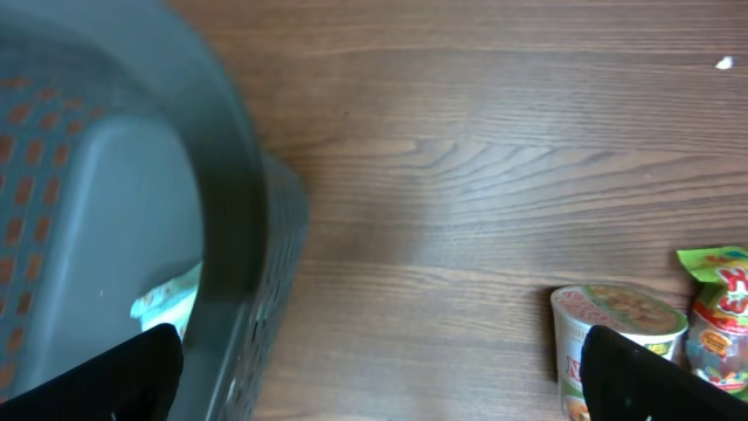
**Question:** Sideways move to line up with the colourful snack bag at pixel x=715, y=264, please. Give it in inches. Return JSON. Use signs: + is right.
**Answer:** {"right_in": 12.0}

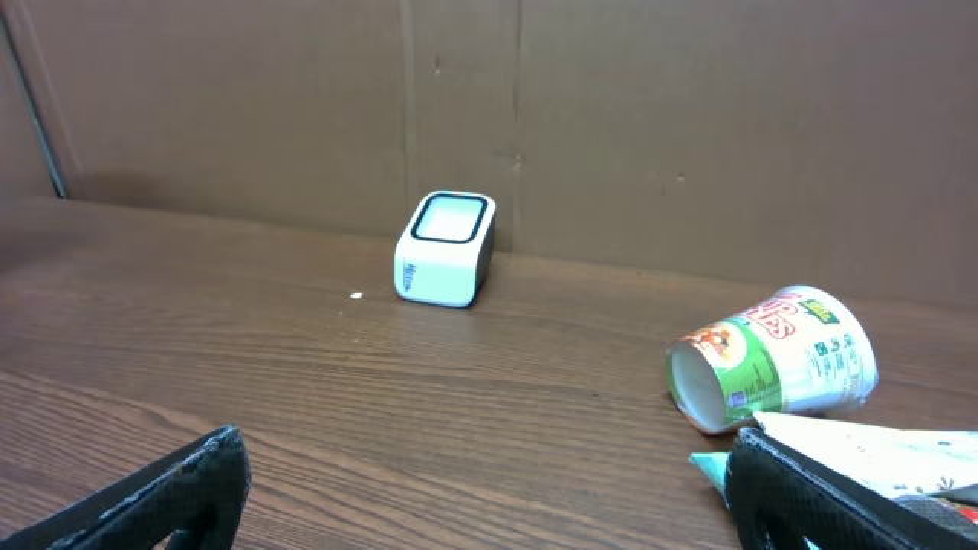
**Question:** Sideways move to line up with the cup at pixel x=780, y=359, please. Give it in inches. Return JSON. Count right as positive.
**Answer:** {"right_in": 7.7}

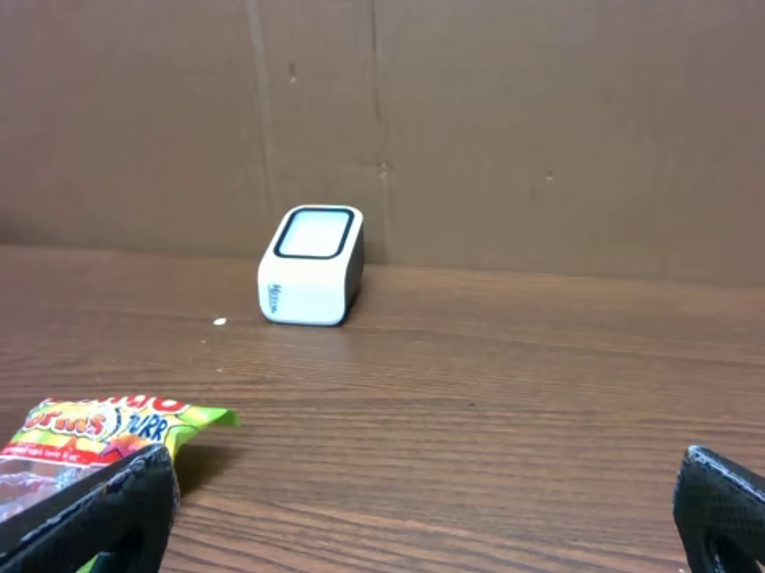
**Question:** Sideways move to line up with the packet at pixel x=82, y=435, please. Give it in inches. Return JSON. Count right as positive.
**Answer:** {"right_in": -8.2}

